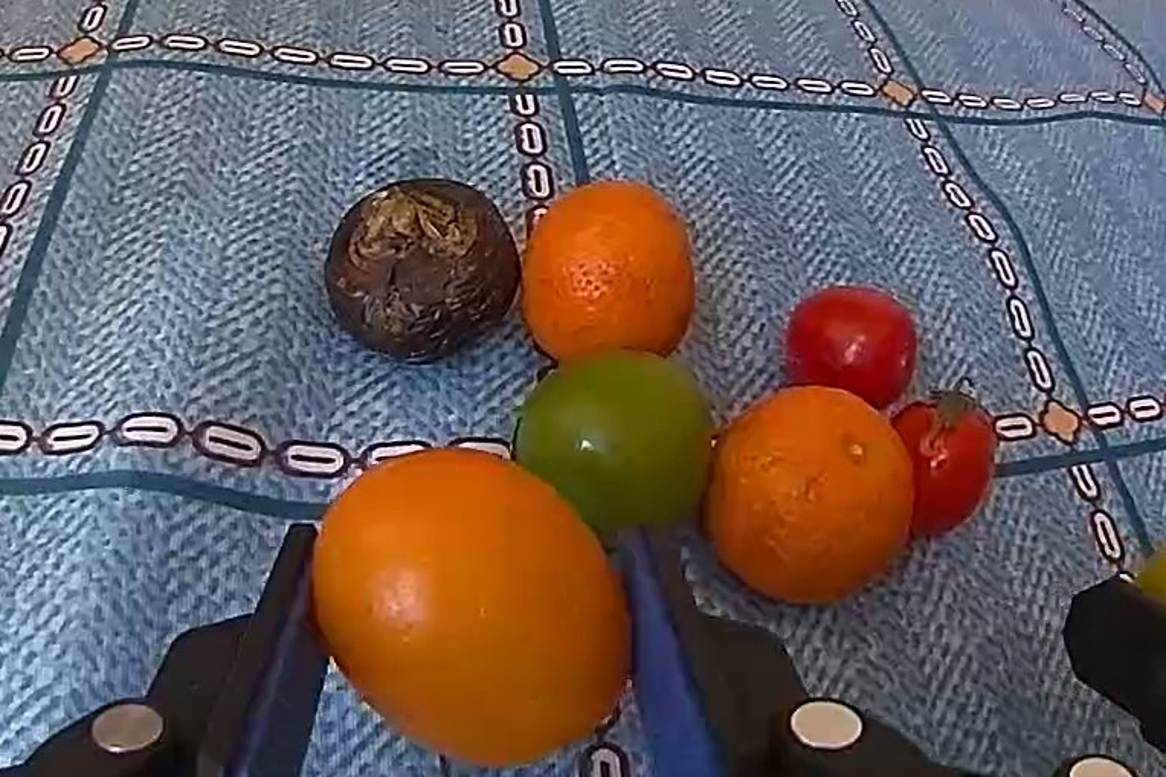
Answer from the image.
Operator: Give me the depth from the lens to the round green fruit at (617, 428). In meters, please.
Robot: 0.153m
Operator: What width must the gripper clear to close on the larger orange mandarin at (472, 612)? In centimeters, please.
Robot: 3.4cm
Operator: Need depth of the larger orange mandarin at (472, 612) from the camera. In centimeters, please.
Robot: 9.9cm
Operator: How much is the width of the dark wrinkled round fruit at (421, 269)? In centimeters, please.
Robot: 3.9cm
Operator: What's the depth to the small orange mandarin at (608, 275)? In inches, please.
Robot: 6.9in
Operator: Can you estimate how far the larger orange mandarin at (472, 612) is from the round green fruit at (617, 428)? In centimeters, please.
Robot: 6.0cm
